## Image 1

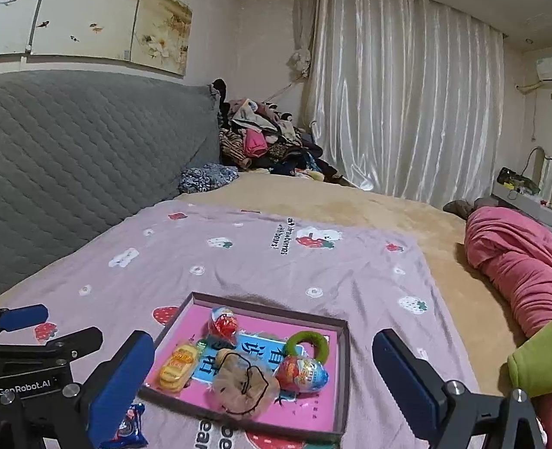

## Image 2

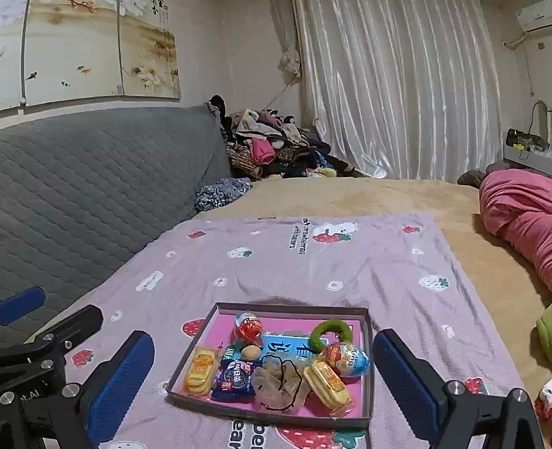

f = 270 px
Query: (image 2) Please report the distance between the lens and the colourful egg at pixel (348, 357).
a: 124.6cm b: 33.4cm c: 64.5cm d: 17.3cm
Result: b
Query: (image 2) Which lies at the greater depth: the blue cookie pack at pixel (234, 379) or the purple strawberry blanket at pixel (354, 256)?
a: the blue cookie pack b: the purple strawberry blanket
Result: b
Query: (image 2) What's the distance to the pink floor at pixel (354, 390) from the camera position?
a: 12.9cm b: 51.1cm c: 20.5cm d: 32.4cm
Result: d
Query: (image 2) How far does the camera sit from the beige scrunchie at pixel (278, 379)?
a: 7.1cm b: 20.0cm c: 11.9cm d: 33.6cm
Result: d
